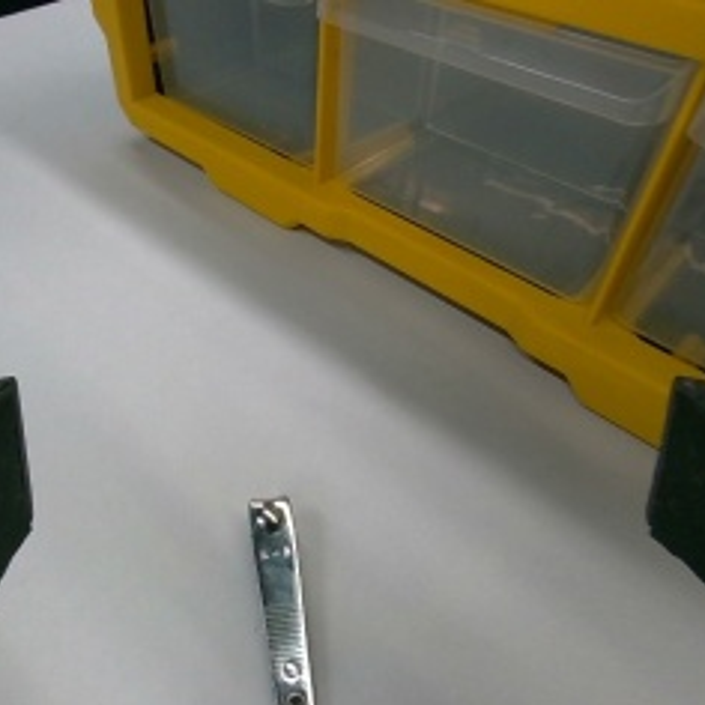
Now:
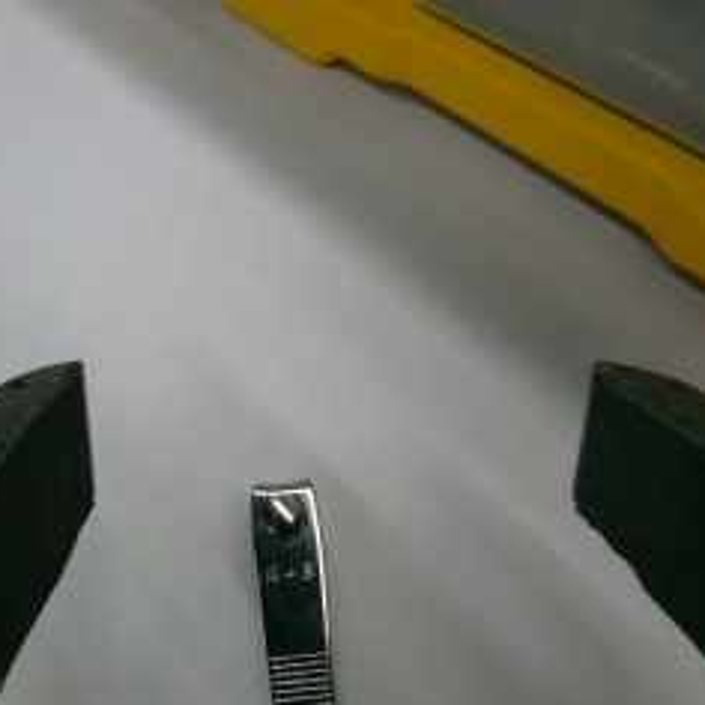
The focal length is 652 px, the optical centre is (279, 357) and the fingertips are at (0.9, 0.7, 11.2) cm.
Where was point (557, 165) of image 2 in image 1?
[448, 292]
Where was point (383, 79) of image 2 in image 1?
[333, 238]
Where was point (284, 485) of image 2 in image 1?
[270, 499]
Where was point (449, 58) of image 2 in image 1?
[374, 225]
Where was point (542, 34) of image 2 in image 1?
[432, 210]
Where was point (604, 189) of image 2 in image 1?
[480, 308]
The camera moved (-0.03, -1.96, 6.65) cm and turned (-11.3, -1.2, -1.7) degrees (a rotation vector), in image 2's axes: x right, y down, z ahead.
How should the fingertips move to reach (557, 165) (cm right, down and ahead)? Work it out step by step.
Same point in image 1: (448, 292)
Lens distortion: small
Without the rotation = (448, 292) rotated by (11.3, 1.2, 1.7) degrees = (474, 163)
Disparity in x = 474 - 557 = -83 px
Pixels from centre = 474 - 279 = 195 px
Depth = (focal length * move right - pixels from centre * move ahead) / disparity = (652 * (-0.03) - 195 * 6.65) / (-83) = (-19.56 - 1296.75) / (-83) = -1316.31 / (-83) = 15.9 cm
Right of the camera = (x - centre x) * depth / focal length = (557 - 279) * 15.9 / 652 = 6.8 cm
Down from the camera = (y - centre y) * depth / focal length = (165 - 357) * 15.9 / 652 = -4.7 cm
From the fingertips = (right, down, depth) - fingertips = (6.8, -4.7, 15.9) - (0.9, 0.7, 11.2) = (5.9, -5.4, 4.7) cm
Between the fingers? no
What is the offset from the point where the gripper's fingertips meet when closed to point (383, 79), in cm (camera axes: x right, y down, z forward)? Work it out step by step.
Same point in image 1: (333, 238)
Lens distortion: small
Without the rotation = (333, 238) rotated by (11.3, 1.2, 1.7) degrees = (356, 100)
Disparity in x = 356 - 383 = -27 px
Pixels from centre = 356 - 279 = 77 px
Depth = (focal length * move right - pixels from centre * move ahead) / disparity = (652 * (-0.03) - 77 * 6.65) / (-27) = (-19.56 - 512.05) / (-27) = -531.61 / (-27) = 19.7 cm
Right of the camera = (x - centre x) * depth / focal length = (383 - 279) * 19.7 / 652 = 3.1 cm
Down from the camera = (y - centre y) * depth / focal length = (79 - 357) * 19.7 / 652 = -8.4 cm
From the fingertips = (right, down, depth) - fingertips = (3.1, -8.4, 19.7) - (0.9, 0.7, 11.2) = (2.2, -9.1, 8.5) cm
Between the fingers? no
